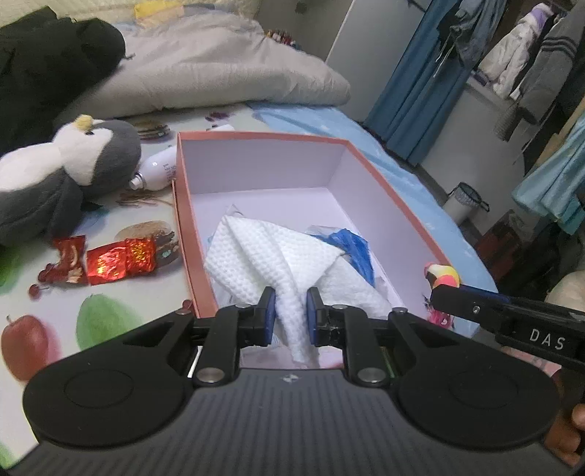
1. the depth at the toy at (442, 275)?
The toy at (442, 275) lies at roughly 0.180 metres from the camera.
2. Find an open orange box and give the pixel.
(256, 137)
